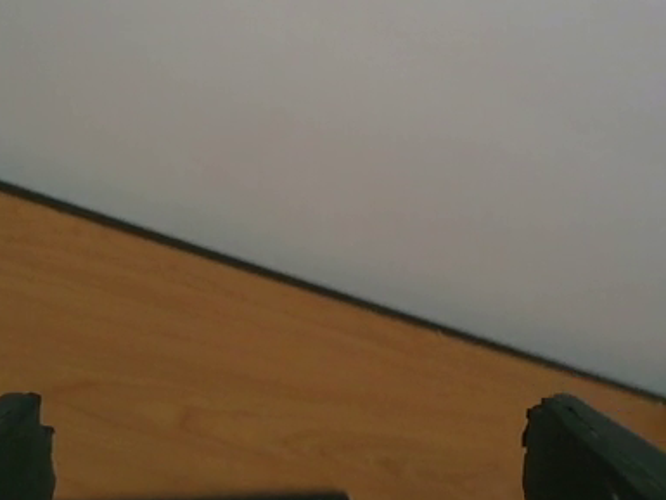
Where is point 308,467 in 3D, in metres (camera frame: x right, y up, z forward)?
(-0.021, -0.179, 0.574)

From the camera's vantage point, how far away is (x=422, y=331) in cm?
79.5

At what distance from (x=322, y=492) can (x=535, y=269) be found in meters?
0.398

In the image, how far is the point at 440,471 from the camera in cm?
64.7

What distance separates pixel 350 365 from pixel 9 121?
0.407m

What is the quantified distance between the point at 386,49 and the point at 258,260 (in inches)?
11.01

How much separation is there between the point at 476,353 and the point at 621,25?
1.281 ft

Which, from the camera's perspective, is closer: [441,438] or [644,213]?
[441,438]

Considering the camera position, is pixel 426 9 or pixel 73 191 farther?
pixel 73 191

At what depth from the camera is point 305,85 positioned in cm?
62.2

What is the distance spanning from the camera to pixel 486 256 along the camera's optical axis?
2.602ft

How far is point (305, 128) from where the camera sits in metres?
0.652

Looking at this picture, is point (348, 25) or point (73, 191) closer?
point (348, 25)

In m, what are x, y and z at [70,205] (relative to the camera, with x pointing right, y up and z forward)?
(-0.268, 0.046, 0.670)

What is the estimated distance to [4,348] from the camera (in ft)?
1.664

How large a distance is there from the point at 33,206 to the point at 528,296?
0.572 metres

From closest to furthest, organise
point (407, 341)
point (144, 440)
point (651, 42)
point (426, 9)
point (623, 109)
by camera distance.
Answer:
point (144, 440) < point (426, 9) < point (651, 42) < point (623, 109) < point (407, 341)

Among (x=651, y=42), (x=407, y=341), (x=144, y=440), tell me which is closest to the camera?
(x=144, y=440)

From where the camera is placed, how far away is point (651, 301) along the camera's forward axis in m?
0.872

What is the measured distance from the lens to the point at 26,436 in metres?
0.088

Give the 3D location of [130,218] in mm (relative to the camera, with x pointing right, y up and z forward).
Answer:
(-214, 33, 703)

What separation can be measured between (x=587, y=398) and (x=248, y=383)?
0.462m

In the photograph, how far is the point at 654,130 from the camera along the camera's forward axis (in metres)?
0.700
